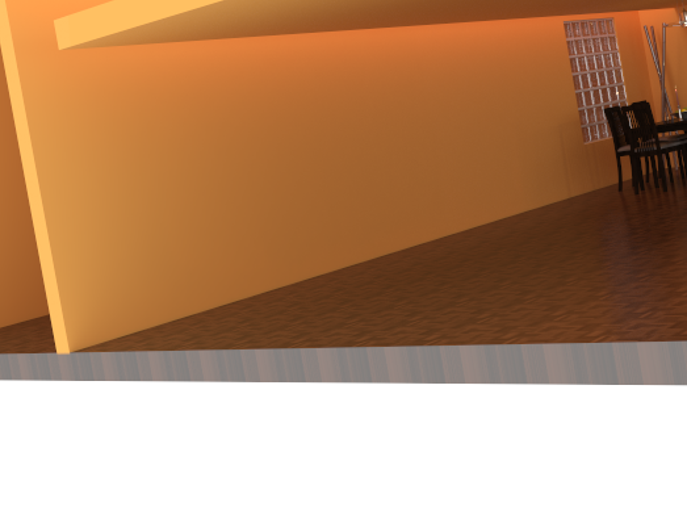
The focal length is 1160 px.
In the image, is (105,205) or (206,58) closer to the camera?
(105,205)

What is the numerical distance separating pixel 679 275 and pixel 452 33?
4725 millimetres

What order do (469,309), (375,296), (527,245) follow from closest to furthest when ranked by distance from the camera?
1. (469,309)
2. (375,296)
3. (527,245)

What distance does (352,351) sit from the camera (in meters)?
5.44

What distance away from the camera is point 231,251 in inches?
311

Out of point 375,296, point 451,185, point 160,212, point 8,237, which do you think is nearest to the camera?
point 375,296

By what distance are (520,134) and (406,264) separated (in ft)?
9.73

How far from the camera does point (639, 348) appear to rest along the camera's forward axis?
4468 mm

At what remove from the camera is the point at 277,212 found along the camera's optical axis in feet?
27.1

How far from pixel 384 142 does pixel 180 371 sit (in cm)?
348

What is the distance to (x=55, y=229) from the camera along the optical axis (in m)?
6.87

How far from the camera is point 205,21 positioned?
248 inches

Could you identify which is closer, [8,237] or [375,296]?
[375,296]

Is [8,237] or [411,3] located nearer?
[411,3]

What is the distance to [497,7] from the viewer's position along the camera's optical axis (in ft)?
27.9

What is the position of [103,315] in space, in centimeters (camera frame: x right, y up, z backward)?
(-145, -35, -709)

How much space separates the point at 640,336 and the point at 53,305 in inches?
146

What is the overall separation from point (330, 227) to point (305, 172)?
47 centimetres

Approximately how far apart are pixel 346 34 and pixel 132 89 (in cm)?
219

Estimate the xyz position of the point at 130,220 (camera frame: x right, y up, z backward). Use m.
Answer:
(-1.32, 0.24, -7.28)

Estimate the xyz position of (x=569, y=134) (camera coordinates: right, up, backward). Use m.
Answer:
(2.22, 1.20, -11.32)

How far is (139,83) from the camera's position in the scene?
24.3ft

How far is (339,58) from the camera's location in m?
8.85
